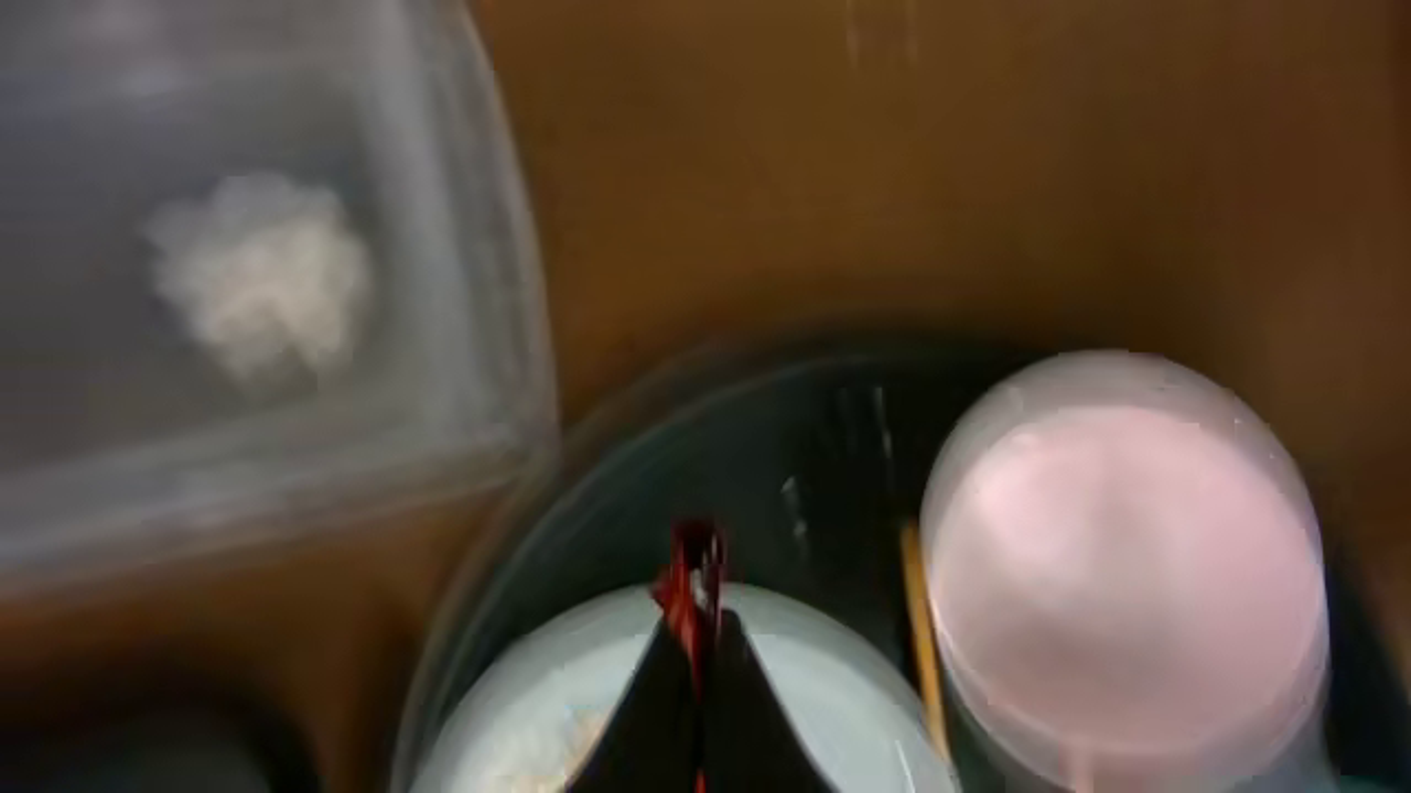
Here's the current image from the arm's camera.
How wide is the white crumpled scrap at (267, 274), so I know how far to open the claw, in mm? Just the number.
72
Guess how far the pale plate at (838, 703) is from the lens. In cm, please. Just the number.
25.1
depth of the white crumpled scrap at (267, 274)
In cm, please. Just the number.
26.4
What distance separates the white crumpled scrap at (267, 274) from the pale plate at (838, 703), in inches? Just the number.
10.3
